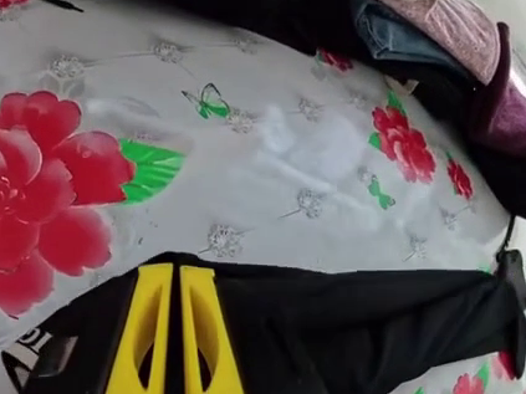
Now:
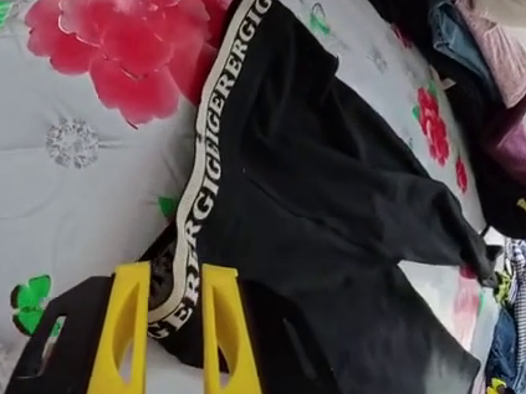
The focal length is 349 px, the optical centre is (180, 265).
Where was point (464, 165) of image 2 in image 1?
[461, 166]
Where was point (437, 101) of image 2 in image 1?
[403, 112]
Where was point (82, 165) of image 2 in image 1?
out of view
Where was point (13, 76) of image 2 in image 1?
out of view
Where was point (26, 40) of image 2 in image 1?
out of view
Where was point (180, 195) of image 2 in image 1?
hidden
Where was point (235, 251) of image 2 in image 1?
out of view
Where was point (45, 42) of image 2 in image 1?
out of view
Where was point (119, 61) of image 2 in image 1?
out of view
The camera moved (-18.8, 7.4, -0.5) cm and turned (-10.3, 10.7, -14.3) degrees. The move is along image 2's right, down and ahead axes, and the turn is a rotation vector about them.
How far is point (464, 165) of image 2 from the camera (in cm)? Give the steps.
Same point in image 1: (461, 166)
Lens distortion: too large to triangulate
Depth ≈ 79.3 cm
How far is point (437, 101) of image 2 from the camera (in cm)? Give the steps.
Same point in image 1: (403, 112)
Lens distortion: too large to triangulate
Depth ≈ 69.4 cm
